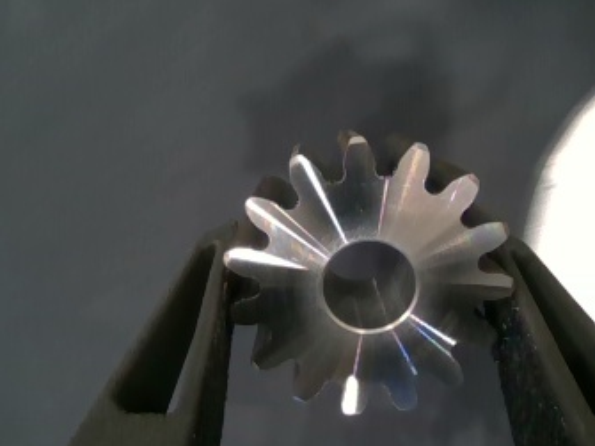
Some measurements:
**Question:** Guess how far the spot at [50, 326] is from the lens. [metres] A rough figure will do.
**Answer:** 0.19

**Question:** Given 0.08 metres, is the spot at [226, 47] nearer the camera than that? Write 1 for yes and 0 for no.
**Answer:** 0

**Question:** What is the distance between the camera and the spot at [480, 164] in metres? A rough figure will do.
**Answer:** 0.18

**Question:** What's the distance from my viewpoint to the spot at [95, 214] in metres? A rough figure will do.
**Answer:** 0.18

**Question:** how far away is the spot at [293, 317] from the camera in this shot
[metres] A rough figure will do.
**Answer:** 0.10

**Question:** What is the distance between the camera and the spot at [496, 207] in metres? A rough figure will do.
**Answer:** 0.18

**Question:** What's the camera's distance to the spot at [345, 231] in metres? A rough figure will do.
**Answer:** 0.10

